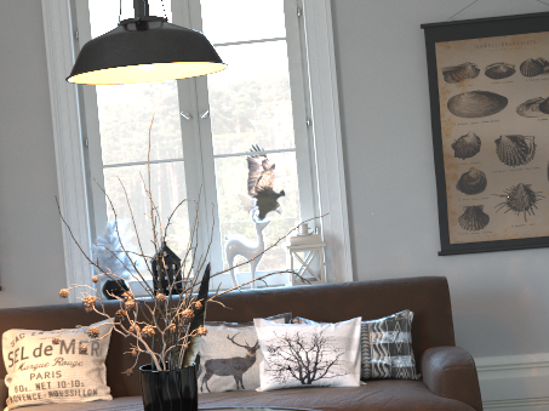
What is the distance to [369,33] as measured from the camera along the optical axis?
17.6 ft

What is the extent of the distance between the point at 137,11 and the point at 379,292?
2052mm

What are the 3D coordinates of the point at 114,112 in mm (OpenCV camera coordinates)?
(-815, -476, 5439)

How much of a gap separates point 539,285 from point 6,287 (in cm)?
267

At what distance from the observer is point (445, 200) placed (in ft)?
17.6

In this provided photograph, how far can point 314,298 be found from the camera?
189 inches

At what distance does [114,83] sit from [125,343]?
5.39 feet

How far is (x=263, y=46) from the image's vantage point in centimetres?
543

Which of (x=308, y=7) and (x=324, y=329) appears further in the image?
(x=308, y=7)

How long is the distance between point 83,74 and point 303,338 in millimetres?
1646

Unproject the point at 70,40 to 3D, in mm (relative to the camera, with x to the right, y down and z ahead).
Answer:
(-1027, -833, 5375)

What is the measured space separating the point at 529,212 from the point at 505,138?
0.38 m

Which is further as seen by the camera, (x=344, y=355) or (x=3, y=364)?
(x=3, y=364)

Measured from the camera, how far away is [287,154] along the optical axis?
5.44 metres

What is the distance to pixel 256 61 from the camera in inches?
214

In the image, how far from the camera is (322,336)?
14.8ft

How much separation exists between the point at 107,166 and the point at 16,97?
0.58m

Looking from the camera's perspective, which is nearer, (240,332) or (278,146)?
(240,332)

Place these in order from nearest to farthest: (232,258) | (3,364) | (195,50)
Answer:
1. (195,50)
2. (3,364)
3. (232,258)

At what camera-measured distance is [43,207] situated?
5.40 metres

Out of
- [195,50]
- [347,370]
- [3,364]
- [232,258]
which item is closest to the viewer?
[195,50]

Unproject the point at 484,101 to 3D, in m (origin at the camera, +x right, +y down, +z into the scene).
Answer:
(1.01, -0.51, 5.34)

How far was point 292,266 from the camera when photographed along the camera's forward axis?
5218 millimetres
